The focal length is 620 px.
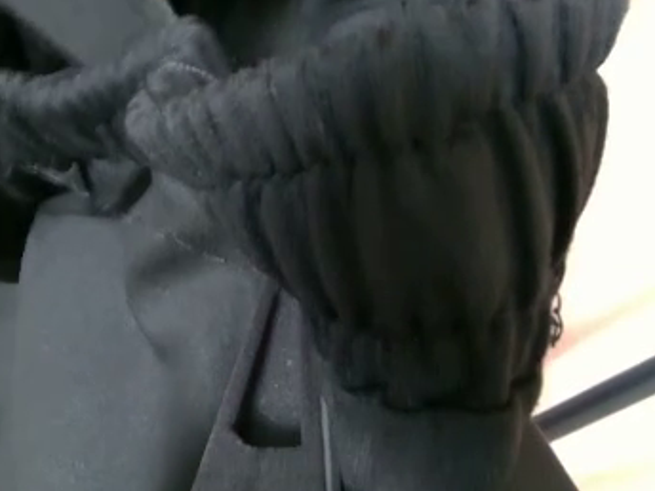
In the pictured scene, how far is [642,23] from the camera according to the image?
514 millimetres

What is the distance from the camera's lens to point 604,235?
0.576m

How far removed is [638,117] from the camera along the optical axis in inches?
21.38

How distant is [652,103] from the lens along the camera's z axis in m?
0.534

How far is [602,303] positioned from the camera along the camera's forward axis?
55.3 cm

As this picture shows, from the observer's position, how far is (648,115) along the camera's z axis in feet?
1.769
